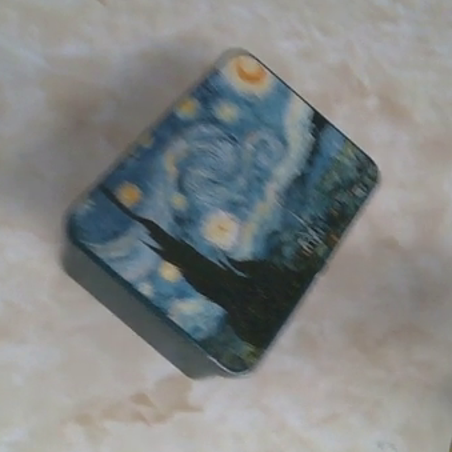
Measured from the camera, the starry-night tin is 0.291 metres away.
The real-world width of the starry-night tin is close to 0.127 metres.
The overall length of the starry-night tin works out to 0.182 metres.
